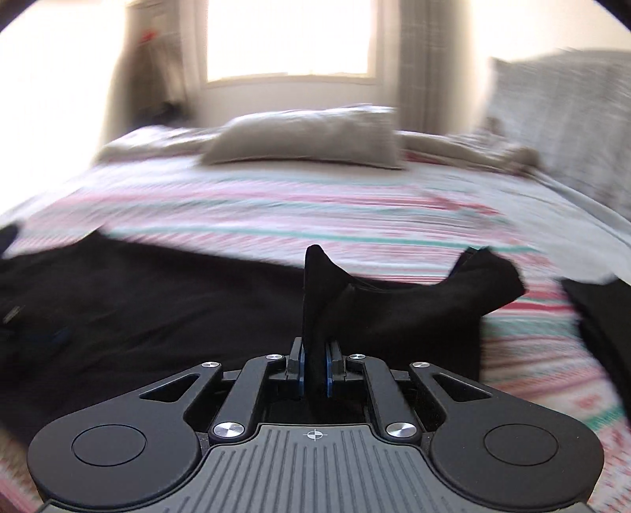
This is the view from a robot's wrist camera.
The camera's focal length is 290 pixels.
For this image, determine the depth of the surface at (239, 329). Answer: 0.23m.
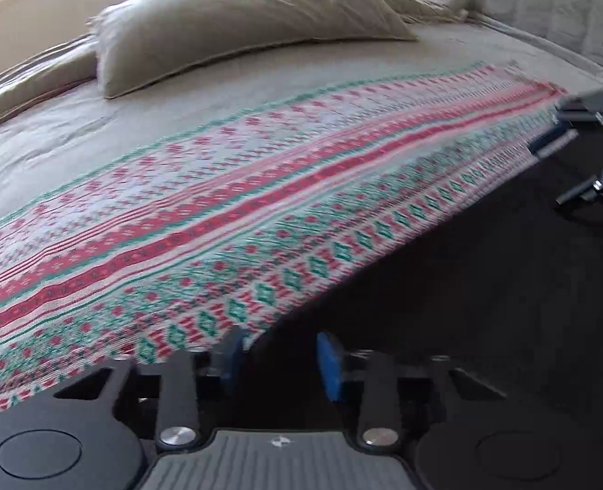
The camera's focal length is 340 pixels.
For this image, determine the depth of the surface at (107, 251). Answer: 0.21m.
